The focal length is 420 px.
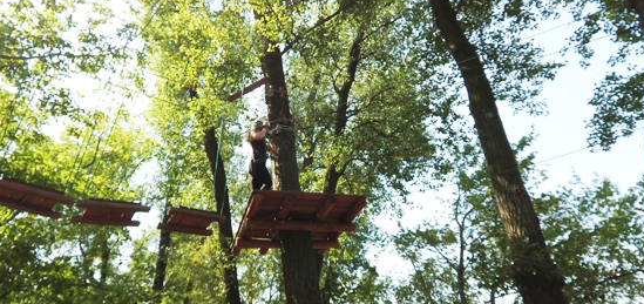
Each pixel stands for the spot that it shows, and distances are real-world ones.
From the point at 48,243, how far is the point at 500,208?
10.9 m

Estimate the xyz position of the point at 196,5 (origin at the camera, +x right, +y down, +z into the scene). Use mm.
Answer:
(-3378, -3941, 11583)

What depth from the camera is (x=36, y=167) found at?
12165mm

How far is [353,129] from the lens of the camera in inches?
418

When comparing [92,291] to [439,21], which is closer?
[439,21]

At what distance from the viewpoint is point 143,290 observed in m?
10.8

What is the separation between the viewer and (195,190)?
12752 millimetres

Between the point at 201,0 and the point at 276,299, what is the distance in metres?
12.2

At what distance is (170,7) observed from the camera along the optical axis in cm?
1282

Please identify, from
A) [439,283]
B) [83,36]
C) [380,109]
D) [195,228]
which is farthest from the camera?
[439,283]

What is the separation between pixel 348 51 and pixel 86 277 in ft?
28.6

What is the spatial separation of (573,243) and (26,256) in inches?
612

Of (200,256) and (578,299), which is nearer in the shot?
(578,299)

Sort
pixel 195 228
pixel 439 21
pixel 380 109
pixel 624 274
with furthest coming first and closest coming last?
pixel 624 274 > pixel 380 109 > pixel 439 21 > pixel 195 228

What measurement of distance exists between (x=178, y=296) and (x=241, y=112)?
5.40 m

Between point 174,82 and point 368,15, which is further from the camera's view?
point 174,82

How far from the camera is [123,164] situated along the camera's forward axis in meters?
16.8

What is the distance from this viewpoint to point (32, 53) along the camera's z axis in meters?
9.01

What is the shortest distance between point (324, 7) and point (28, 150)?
9.10 metres

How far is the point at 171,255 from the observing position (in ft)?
55.9

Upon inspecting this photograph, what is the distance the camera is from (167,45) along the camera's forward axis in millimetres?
12856

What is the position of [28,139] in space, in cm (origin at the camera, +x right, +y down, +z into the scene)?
(-694, -30, 1013)

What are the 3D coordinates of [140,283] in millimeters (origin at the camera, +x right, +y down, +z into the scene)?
(-6361, 4603, 14760)
